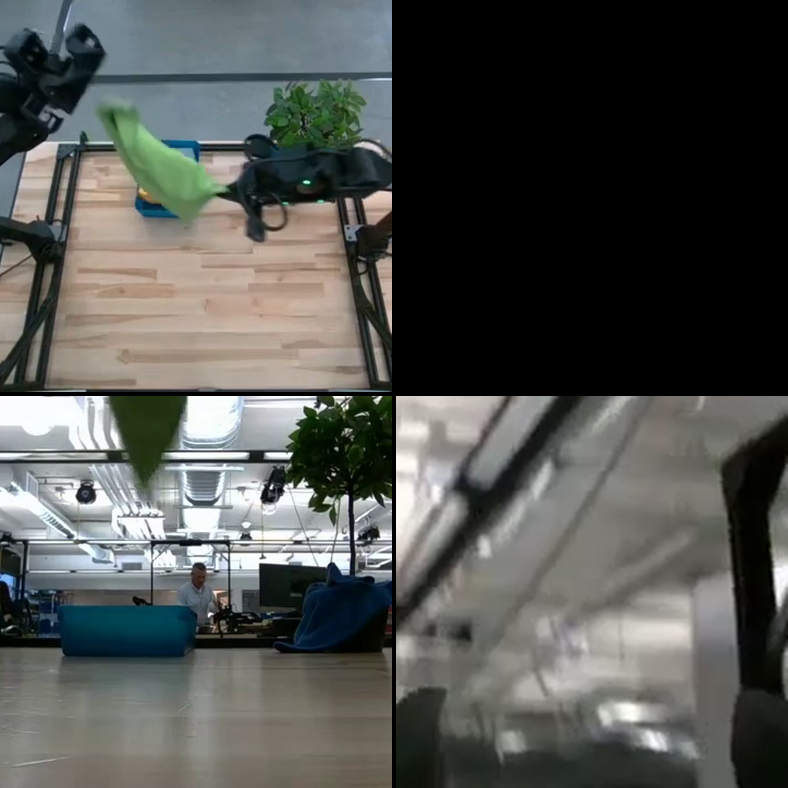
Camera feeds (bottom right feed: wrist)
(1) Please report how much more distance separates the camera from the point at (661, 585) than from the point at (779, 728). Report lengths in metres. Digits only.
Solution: 3.9
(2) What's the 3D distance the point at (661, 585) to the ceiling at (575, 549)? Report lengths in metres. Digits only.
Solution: 0.6
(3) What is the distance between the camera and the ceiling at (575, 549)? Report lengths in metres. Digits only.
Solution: 3.7
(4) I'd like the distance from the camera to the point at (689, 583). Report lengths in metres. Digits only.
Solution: 4.0
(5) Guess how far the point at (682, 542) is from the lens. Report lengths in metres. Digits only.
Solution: 3.7
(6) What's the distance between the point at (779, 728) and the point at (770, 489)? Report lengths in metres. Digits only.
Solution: 0.8
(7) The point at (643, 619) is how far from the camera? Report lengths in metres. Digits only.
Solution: 4.3
